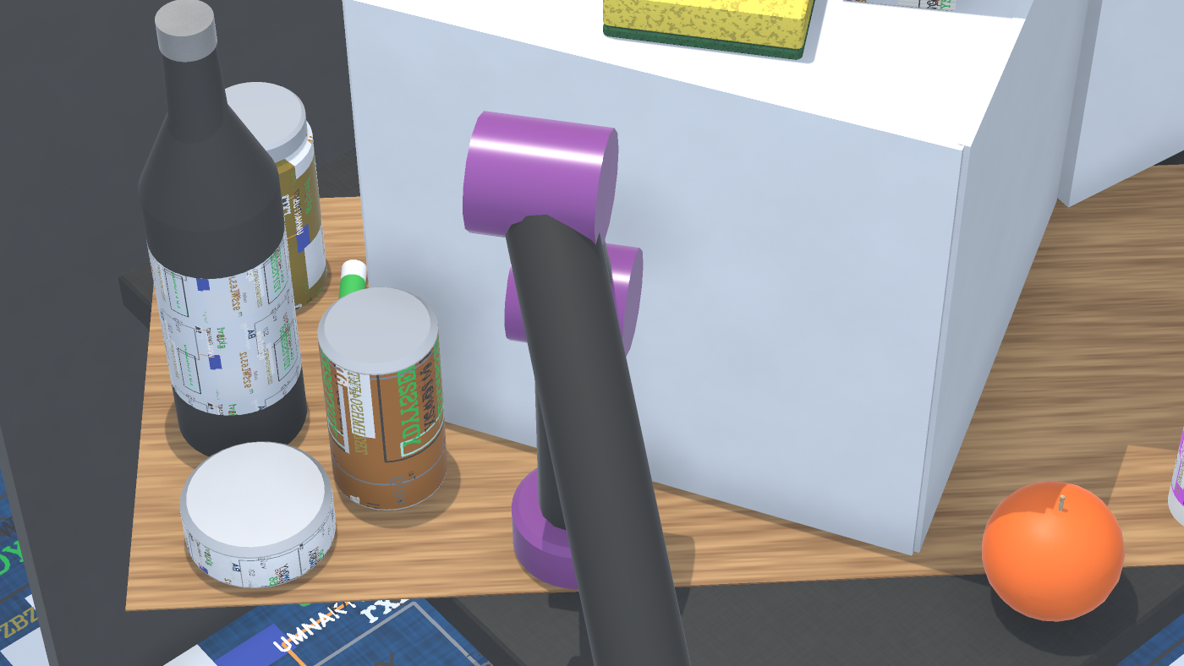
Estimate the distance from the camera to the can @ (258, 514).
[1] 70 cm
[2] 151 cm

2

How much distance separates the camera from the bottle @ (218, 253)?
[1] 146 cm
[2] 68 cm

1

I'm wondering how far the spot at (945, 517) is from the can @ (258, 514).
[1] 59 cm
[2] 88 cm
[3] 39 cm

3

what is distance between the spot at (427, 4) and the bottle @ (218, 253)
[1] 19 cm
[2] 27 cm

1

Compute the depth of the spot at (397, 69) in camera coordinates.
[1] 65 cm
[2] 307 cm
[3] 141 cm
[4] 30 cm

3

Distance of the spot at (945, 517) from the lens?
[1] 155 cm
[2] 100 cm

1

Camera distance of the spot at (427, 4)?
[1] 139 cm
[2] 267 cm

1

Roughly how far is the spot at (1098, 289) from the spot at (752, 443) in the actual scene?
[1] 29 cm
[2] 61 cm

1

